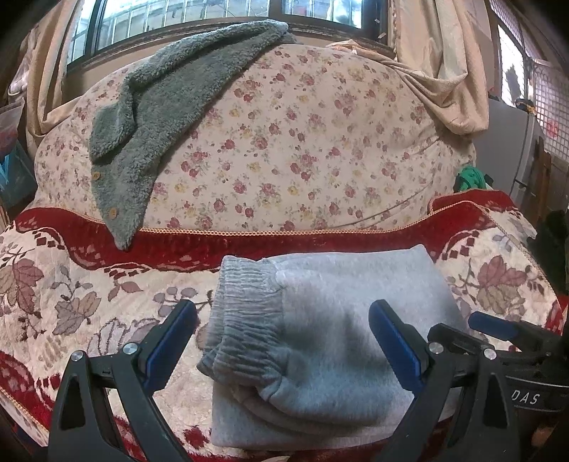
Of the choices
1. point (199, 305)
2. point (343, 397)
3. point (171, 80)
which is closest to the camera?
point (343, 397)

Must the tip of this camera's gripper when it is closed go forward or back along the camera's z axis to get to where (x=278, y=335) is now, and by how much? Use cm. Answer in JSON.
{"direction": "forward", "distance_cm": 2.9}

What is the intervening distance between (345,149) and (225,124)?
0.302 meters

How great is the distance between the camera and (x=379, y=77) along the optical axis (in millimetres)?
465

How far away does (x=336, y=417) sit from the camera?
0.342 feet

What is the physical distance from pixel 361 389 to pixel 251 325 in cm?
9.4

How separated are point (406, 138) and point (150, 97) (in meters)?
0.718

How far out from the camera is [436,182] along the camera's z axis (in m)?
0.543

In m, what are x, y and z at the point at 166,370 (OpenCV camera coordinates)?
(-0.048, 0.054, 0.069)

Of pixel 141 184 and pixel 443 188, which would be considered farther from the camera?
pixel 443 188

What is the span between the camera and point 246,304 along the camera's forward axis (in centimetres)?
16.6

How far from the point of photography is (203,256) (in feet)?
1.471

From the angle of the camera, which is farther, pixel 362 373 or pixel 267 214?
pixel 267 214

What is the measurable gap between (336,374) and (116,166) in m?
0.573

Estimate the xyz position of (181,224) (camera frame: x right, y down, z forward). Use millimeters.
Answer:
(-227, -35, 452)

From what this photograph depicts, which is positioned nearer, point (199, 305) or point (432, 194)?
point (199, 305)

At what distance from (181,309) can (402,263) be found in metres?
0.236

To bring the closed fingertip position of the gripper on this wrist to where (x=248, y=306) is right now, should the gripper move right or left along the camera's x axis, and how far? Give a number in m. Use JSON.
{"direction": "left", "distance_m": 0.027}

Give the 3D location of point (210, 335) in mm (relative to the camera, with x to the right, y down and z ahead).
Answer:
(-54, 71, 144)

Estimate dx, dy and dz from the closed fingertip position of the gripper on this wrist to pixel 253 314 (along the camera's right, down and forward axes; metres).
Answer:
(-0.023, 0.023, 0.031)

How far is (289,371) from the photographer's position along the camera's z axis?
132 mm

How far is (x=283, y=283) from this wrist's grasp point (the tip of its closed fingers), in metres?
0.050

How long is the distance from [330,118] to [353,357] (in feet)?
1.731

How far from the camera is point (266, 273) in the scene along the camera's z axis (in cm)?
19.0

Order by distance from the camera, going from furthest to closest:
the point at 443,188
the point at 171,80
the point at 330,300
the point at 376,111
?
the point at 443,188 > the point at 376,111 > the point at 171,80 > the point at 330,300

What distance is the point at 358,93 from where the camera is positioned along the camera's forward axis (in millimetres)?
471

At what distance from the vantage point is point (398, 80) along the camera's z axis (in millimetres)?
474
